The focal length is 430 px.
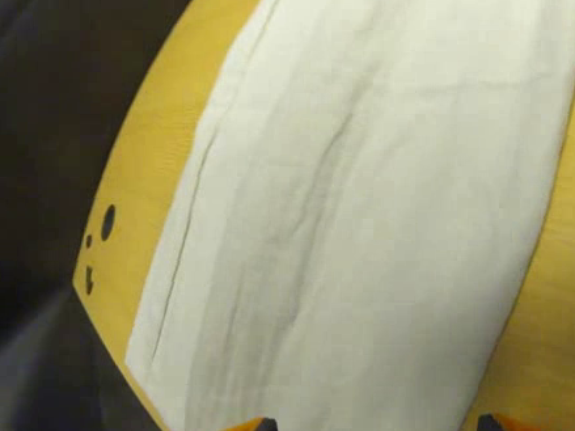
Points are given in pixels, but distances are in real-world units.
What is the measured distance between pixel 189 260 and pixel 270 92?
0.162 meters

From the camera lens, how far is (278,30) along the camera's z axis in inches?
13.59

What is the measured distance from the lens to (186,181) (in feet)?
1.247

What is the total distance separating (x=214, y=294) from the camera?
28.6 centimetres

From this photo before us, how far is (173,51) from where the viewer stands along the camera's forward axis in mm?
606

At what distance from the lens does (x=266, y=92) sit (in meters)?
0.318

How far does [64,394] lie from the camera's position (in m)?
0.544

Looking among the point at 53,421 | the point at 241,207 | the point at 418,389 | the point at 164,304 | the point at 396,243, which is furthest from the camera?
the point at 53,421

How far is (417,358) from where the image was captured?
158mm

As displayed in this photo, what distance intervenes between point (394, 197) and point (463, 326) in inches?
2.98

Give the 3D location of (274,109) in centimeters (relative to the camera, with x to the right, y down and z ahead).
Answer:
(-1.2, -8.8, 29.9)

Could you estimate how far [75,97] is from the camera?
0.584 meters

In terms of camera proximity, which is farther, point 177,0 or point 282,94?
point 177,0

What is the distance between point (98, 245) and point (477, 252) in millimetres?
555

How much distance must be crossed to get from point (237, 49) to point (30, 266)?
51.0cm

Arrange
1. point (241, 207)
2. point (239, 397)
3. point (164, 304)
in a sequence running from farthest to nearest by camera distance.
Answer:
point (164, 304), point (241, 207), point (239, 397)

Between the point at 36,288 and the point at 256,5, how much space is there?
591mm

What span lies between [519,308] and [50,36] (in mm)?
677

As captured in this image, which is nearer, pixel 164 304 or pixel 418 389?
pixel 418 389

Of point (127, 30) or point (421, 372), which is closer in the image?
point (421, 372)

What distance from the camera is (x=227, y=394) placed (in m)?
0.244

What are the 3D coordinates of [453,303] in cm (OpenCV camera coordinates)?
(6.5, 4.0, 15.3)

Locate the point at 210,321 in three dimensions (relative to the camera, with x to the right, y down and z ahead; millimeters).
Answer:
(-56, 82, 280)
